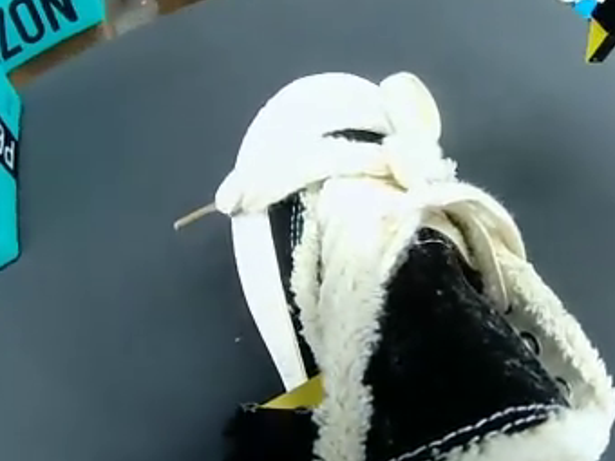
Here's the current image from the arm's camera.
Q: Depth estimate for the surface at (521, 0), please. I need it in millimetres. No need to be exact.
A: 451 mm
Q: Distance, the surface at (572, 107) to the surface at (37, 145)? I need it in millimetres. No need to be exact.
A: 589 mm
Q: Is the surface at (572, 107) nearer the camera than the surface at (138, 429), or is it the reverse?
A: The surface at (138, 429)
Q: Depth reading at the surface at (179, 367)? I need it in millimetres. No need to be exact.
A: 235 mm
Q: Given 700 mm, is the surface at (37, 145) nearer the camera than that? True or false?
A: True
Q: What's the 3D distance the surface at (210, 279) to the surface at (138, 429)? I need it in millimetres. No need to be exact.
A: 120 mm
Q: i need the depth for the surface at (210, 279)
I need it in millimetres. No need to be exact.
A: 262 mm
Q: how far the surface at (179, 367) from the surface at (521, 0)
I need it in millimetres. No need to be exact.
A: 650 mm
